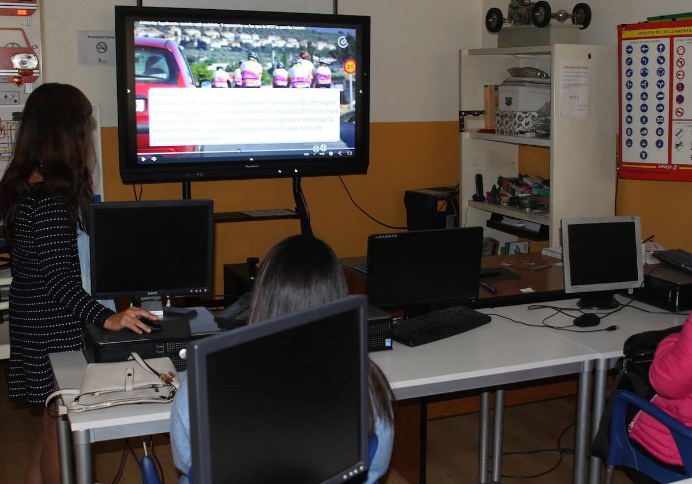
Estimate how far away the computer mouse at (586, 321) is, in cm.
287.9
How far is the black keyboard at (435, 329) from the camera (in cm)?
277.0
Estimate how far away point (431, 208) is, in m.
4.953
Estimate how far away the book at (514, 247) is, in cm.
477.0
